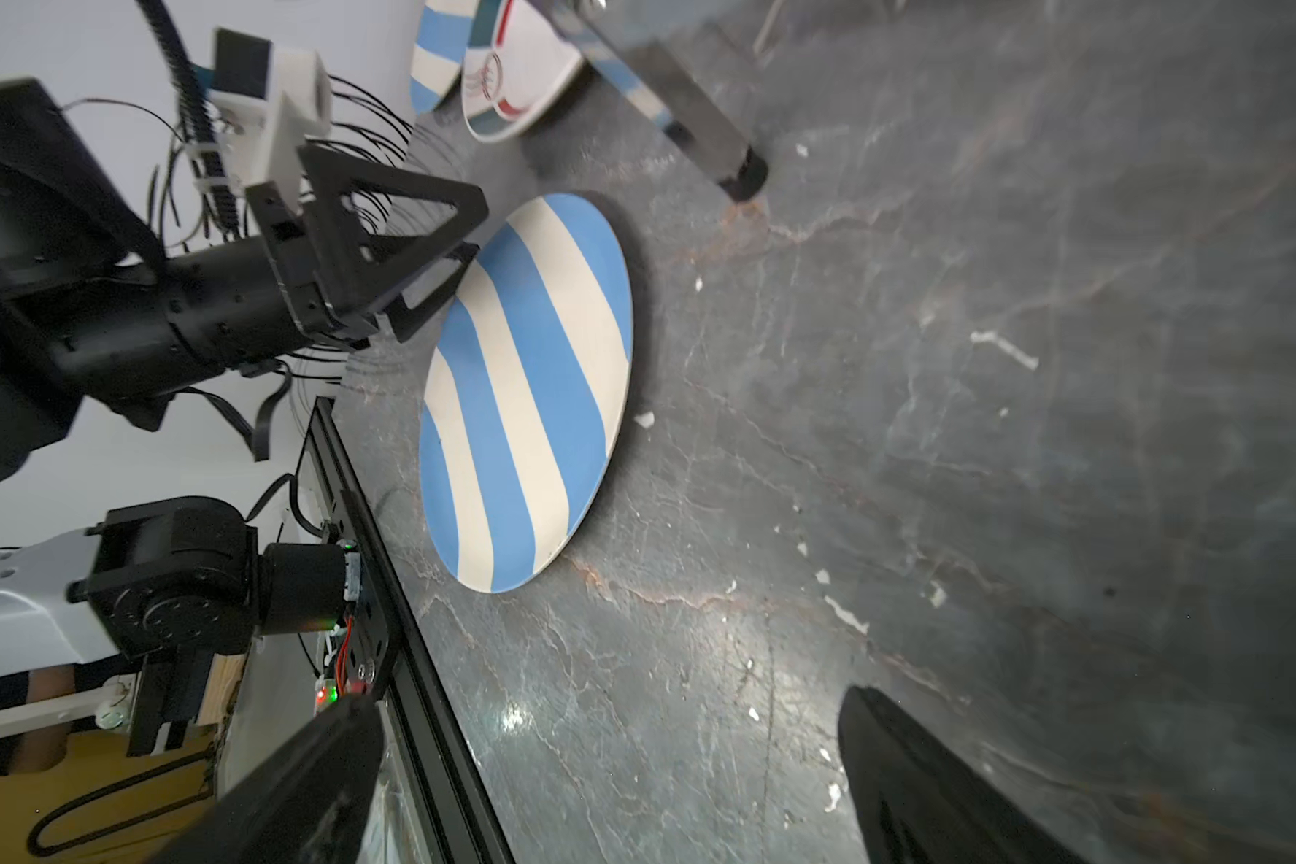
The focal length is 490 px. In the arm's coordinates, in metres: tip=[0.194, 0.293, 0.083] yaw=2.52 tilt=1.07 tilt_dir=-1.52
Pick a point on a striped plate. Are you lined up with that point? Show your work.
Striped plate: pixel (533, 354)
Going straight down, the gripper lands at: (791, 671)
Offset right in the image ≈ -0.123 m
Offset up in the image ≈ 0.134 m
Image right, in the arm's axes = (cos(yaw), sin(yaw)) = (cos(2.52), sin(2.52)) = (-0.813, 0.582)
Image up, in the arm's axes = (-sin(yaw), cos(yaw)) = (-0.582, -0.813)
Move = offset right × image right + offset up × image up = -0.123 × (-0.813, 0.582) + 0.134 × (-0.582, -0.813) = (0.022, -0.181) m
Target = tip + move = (0.194, 0.293) + (0.022, -0.181) = (0.216, 0.112) m
Length of the move = √(0.022² + (-0.181)²) = 0.182 m
Lined up (within 0.02 m)? 0.182 ≥ 0.02, so no
